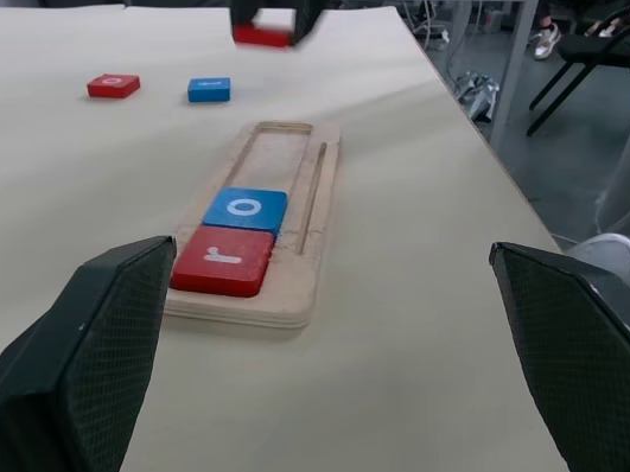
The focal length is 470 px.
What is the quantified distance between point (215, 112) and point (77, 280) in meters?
0.246

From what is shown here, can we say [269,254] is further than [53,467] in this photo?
Yes

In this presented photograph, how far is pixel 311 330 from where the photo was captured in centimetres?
14.0

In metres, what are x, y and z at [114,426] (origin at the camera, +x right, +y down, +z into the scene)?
(-0.029, 0.027, 0.065)

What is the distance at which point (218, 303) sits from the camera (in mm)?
136

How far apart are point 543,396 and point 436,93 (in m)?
0.301

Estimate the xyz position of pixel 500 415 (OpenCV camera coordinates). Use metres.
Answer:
(0.039, 0.039, 0.100)

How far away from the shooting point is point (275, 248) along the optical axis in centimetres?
15.9

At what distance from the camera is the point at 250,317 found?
136mm

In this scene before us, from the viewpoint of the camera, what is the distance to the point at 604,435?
6.4 cm

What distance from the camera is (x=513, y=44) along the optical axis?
1214mm

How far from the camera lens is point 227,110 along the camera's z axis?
11.69 inches

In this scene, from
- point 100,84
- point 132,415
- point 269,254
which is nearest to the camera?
point 132,415

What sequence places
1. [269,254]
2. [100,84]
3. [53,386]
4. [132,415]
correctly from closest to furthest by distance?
[53,386] → [132,415] → [269,254] → [100,84]

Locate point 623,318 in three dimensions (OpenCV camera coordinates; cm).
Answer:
(4.1, 1.1, 6.3)

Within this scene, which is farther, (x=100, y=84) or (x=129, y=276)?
(x=100, y=84)

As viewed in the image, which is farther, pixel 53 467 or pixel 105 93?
pixel 105 93

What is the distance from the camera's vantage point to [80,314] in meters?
0.060

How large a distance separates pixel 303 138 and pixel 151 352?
7.31 inches

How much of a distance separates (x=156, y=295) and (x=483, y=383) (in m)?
0.077

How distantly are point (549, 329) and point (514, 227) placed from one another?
5.09 inches

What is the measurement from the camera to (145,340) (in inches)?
3.05

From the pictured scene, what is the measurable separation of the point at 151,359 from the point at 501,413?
7.3 cm
